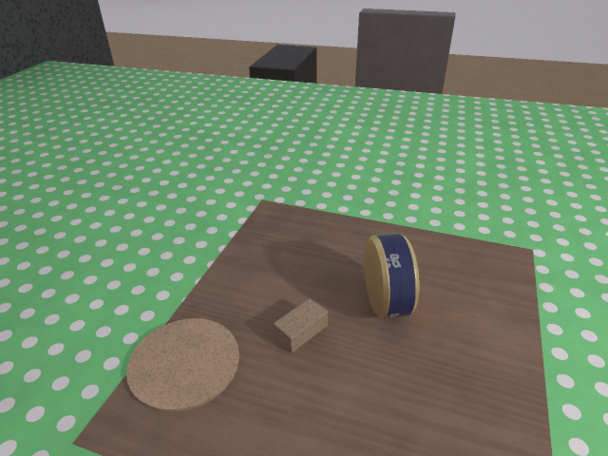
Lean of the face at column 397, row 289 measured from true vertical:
24 degrees
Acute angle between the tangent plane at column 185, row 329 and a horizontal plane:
0 degrees
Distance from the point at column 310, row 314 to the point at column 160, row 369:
150 mm
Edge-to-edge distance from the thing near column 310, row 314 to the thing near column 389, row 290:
50 mm
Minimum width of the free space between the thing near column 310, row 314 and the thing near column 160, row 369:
37 mm
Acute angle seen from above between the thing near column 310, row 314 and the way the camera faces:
47 degrees
